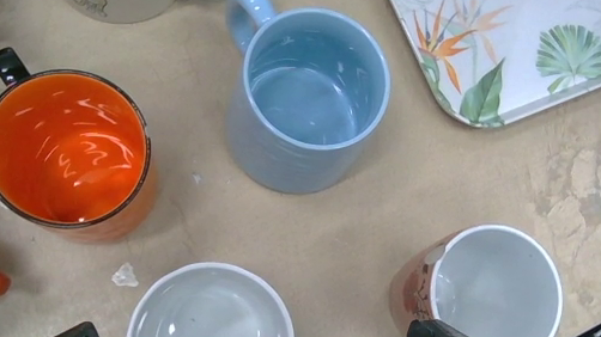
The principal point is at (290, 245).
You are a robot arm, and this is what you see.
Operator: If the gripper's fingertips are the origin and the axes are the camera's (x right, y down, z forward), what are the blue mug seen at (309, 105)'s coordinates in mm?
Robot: (22, -129, 237)
